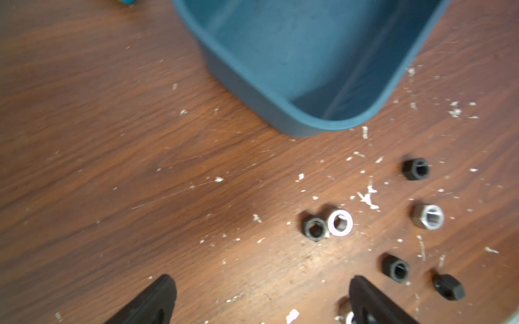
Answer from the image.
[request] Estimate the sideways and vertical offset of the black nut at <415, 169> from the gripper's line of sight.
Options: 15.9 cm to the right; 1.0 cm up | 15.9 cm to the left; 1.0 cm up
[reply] 15.9 cm to the right; 1.0 cm up
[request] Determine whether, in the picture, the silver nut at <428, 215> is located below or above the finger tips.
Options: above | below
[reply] above
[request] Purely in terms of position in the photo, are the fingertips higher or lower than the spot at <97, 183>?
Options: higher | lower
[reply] lower
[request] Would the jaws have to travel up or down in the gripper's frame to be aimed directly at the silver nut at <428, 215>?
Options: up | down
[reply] down
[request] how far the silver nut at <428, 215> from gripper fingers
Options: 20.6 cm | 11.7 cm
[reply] 20.6 cm
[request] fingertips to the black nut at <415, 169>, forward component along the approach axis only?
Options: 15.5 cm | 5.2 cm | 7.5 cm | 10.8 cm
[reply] 10.8 cm
